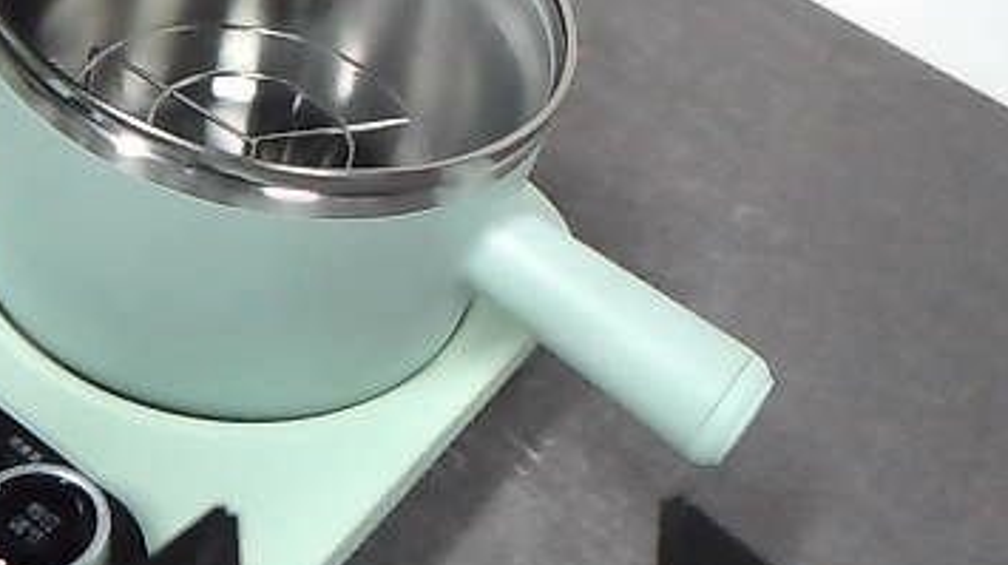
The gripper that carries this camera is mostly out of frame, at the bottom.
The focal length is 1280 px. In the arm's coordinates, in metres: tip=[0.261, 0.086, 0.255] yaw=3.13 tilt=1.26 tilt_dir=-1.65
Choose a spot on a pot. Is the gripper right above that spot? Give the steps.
Pot: at (350, 208)
Spot straight below the gripper: below the image
Gap right in the image: about -0.005 m
Gap up in the image: about 0.154 m
Image right, in the arm's axes = (cos(yaw), sin(yaw)) = (cos(3.13), sin(3.13)) = (-1.000, 0.012)
Image up, in the arm's axes = (-sin(yaw), cos(yaw)) = (-0.012, -1.000)
Move = gap right * image right + gap up * image up = -0.005 * (-1.000, 0.012) + 0.154 * (-0.012, -1.000) = (0.003, -0.154) m
Goal = tip + move = (0.261, 0.086) + (0.003, -0.154) = (0.264, -0.068) m
Distance to move = sqrt(0.003^2 + (-0.154)^2) = 0.154 m
Lined up (within 0.02 m)? 0.154 >= 0.02, so no
